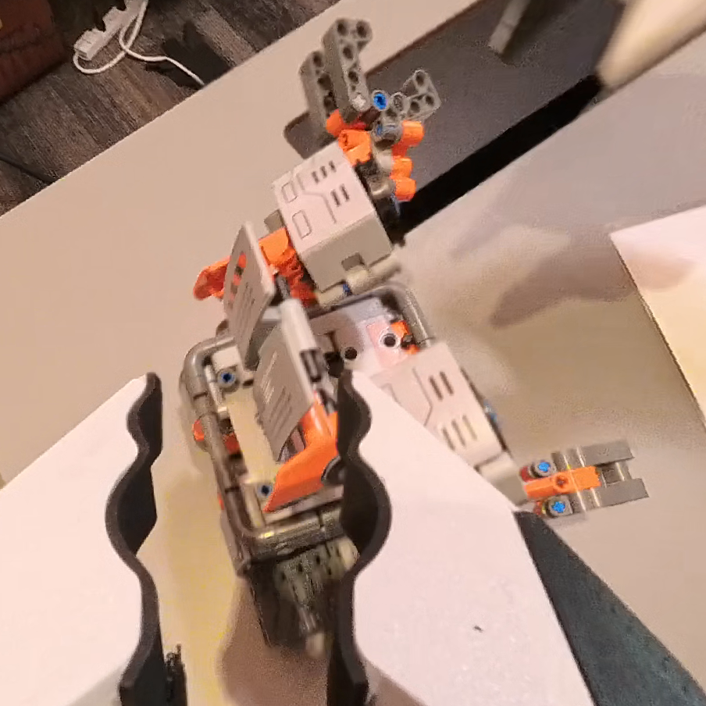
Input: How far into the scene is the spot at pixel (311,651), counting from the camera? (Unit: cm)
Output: about 30.3 centimetres
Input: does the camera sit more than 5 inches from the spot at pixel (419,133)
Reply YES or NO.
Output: YES
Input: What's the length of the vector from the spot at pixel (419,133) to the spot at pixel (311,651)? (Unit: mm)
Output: about 240 millimetres
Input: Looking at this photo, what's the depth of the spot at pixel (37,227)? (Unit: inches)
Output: about 16.0 inches
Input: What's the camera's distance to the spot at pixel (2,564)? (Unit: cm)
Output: about 7.3 centimetres
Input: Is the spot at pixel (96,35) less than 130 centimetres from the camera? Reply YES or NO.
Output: NO
